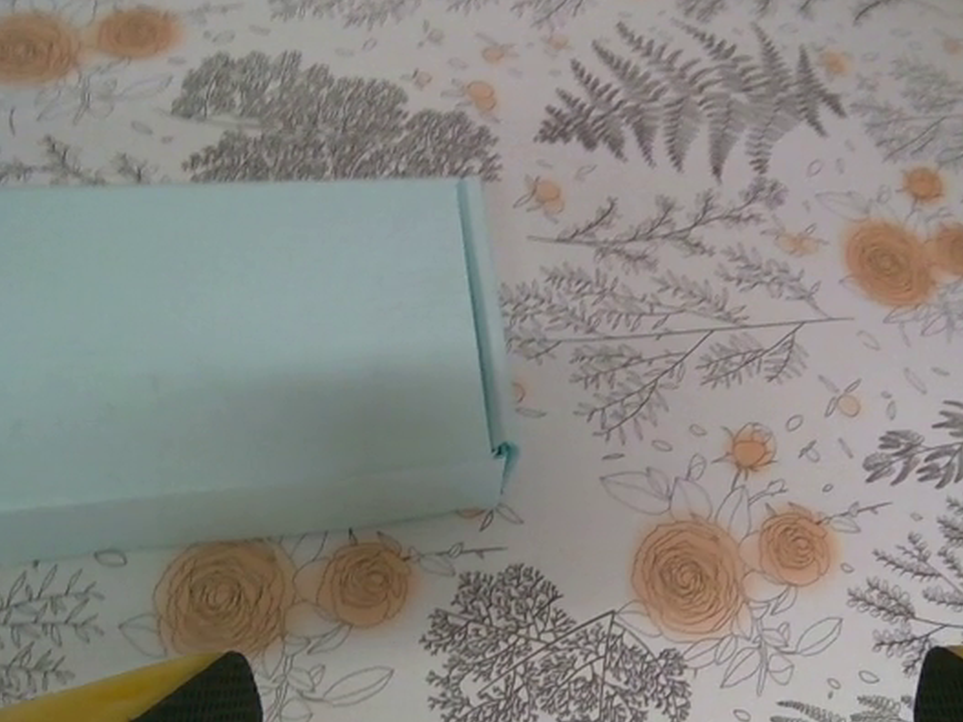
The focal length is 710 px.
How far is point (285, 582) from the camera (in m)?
0.220
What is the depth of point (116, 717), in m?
0.072
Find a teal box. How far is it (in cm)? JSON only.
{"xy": [220, 359], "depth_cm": 19.9}
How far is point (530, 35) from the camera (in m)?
0.331
